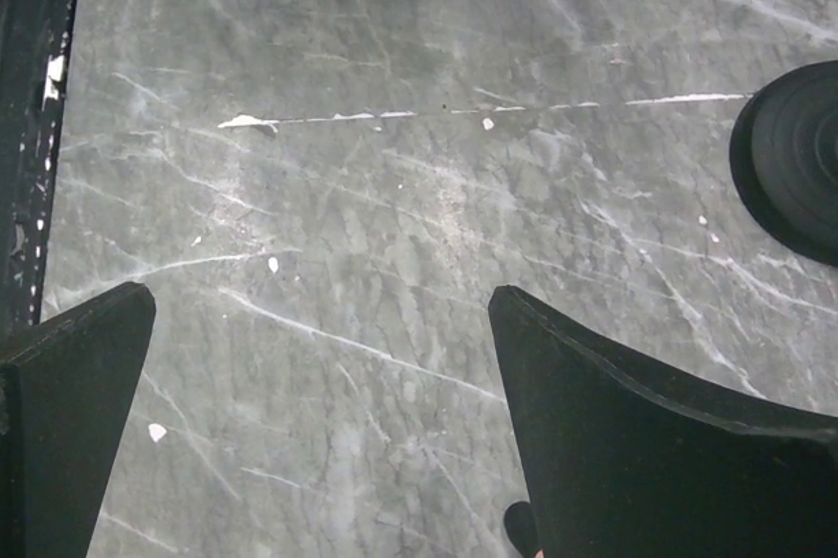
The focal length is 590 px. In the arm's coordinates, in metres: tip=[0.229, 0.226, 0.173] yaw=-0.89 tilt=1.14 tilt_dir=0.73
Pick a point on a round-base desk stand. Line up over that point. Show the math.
Round-base desk stand: at (820, 126)
Going straight down, the gripper lands at: (363, 349)
Gap right in the image ~ 0.233 m
Gap up in the image ~ 0.107 m
Image right, in the arm's axes = (cos(yaw), sin(yaw)) = (cos(-0.89), sin(-0.89)) = (0.629, -0.777)
Image up, in the arm's axes = (-sin(yaw), cos(yaw)) = (0.777, 0.629)
Move = gap right * image right + gap up * image up = 0.233 * (0.629, -0.777) + 0.107 * (0.777, 0.629) = (0.230, -0.114) m
Goal = tip + move = (0.229, 0.226) + (0.230, -0.114) = (0.459, 0.112) m
Length of the move = sqrt(0.230**2 + (-0.114)**2) = 0.257 m
Lined up before the move (within 0.02 m)? 0.257 >= 0.02, so no
